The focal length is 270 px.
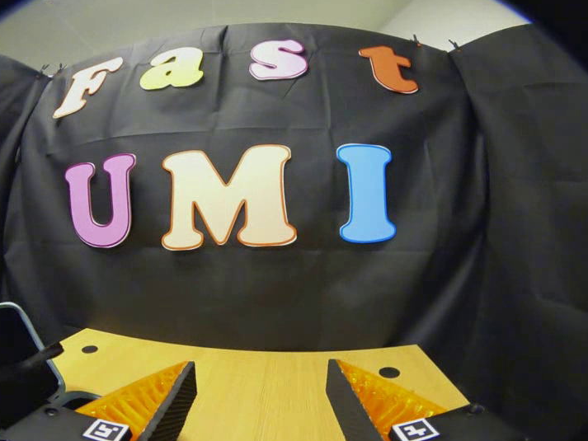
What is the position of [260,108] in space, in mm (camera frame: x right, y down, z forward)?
(-96, -410, 772)

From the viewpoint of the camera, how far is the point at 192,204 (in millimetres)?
711

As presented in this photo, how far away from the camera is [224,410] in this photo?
1.272 feet

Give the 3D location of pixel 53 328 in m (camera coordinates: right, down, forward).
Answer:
(-0.980, 0.463, 0.648)

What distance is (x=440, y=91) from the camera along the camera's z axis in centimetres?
78.7

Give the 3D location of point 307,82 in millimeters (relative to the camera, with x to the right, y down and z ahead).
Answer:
(59, -538, 793)

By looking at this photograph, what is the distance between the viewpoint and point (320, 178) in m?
0.749

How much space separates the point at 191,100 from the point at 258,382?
3.174 feet

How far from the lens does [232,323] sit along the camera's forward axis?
70.7 centimetres

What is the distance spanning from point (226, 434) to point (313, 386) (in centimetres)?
24.7

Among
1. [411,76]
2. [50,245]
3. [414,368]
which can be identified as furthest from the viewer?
[411,76]

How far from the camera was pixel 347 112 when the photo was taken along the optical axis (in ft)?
2.561

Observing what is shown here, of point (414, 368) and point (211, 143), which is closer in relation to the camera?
point (414, 368)

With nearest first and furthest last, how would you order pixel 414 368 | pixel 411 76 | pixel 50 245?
pixel 414 368, pixel 50 245, pixel 411 76

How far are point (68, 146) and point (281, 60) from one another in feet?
2.875

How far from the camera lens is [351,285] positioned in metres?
0.728

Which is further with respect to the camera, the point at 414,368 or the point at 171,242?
the point at 171,242

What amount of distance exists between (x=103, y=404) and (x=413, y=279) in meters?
0.805

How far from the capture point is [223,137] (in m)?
0.747

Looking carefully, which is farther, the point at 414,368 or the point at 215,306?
the point at 215,306

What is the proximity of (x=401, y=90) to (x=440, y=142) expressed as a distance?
10.06 inches

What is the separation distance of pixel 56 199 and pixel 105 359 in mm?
668

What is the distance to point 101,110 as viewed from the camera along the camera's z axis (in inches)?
28.55
